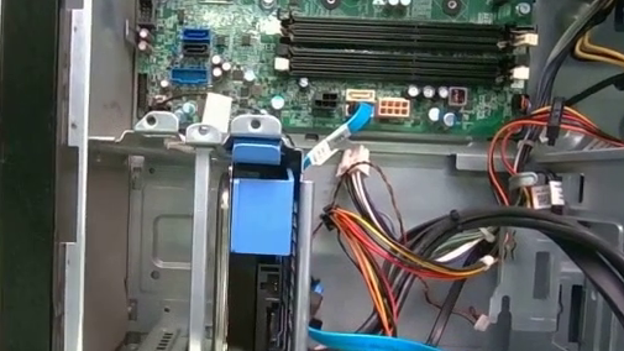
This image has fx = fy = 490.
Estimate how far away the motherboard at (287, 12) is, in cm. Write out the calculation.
Actual size ≈ 24.6 cm
Edges: (139, 9), (532, 17)
Size in the image = sqrt((532 - 139)^2 + (17 - 9)^2) = 393 px
Depth = focal length * actual size / size in the image = 490 * 24.6 / 393 = 30.7 cm
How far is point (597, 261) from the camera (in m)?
0.215
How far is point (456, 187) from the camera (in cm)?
32.0
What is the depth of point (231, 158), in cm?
18.2
